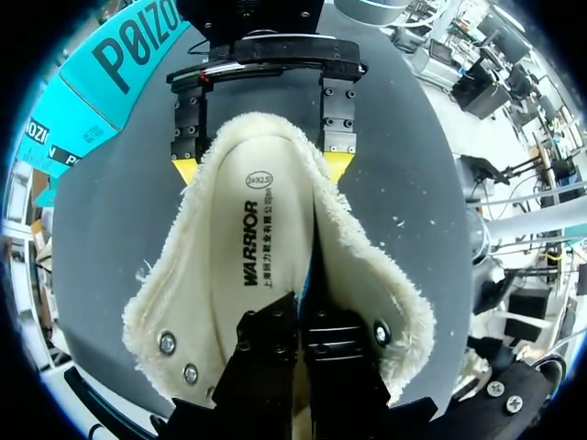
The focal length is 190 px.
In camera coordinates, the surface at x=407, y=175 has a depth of 15.7cm.
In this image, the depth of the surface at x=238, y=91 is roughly 15.9cm.
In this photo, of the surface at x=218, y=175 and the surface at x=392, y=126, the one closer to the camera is the surface at x=218, y=175.
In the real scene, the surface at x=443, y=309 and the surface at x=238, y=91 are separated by 30.6cm, point to point.
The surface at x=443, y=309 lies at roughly 14.1cm from the camera.
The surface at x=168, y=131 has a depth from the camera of 14.9cm.
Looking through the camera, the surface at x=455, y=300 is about 14.3cm away.
